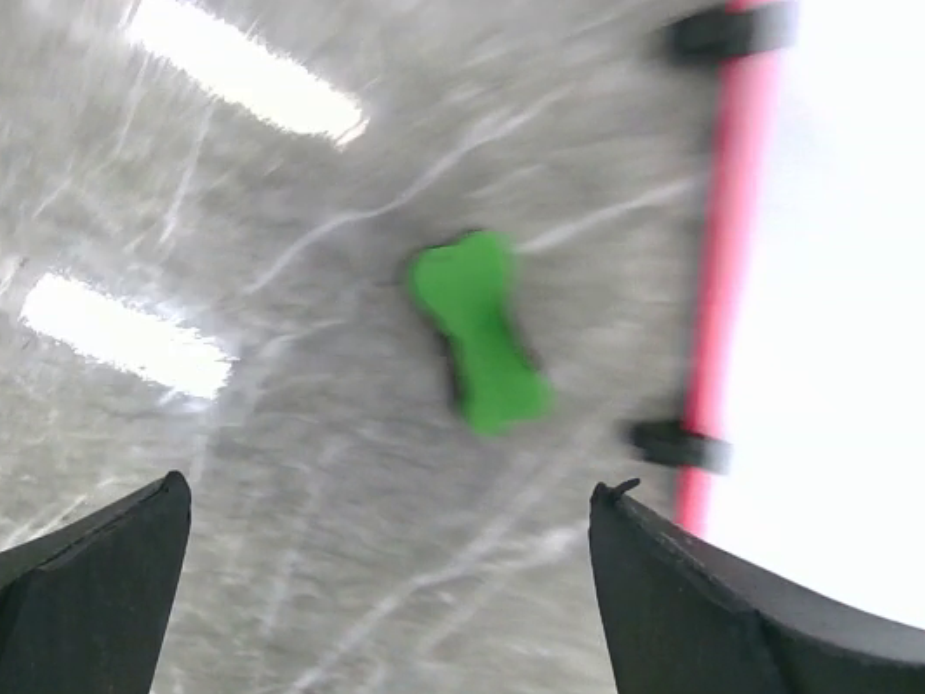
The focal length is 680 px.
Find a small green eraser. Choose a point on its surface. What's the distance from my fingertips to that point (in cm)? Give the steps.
Where the fingertips would meet: at (389, 497), depth: about 14.9 cm
Small green eraser: at (459, 282), depth: about 23.9 cm
Forward = object depth - fingertip depth = 23.9 - 14.9 = 9.0 cm
Right of the fingertips: about 2.1 cm
Down from the fingertips: about -6.5 cm
Distance = sqrt(forward^2 + right^2 + down^2) = sqrt(9.0^2 + 2.1^2 + (-6.5)^2) = 11.3 cm
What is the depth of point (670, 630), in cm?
9.9
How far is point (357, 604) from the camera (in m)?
0.30
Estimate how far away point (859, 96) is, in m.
0.21
